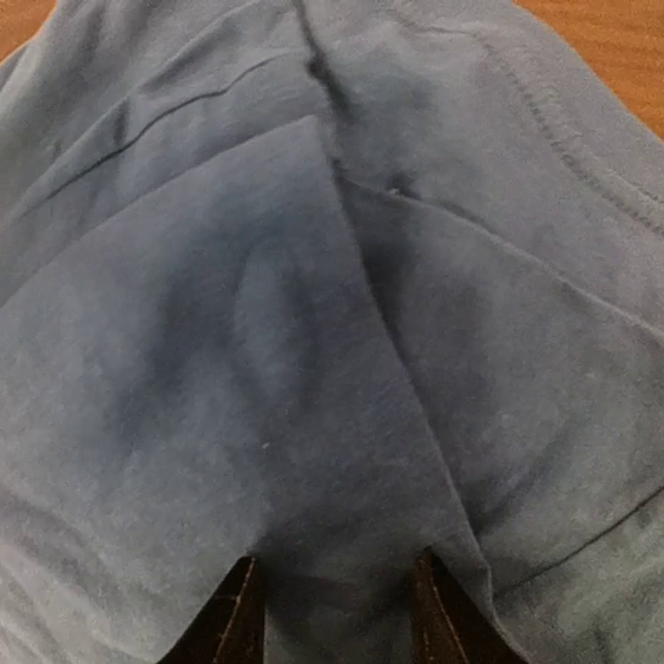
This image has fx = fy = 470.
Query: For alignment with the shirt at <298, 277>, how should the TCP move sideways and vertically in the tool frame?
Result: left by 1 centimeter, then up by 5 centimeters
Query: Quick check: fingertips to the shirt at <298, 277>, along the approach axis, how far?
Result: 4 centimeters
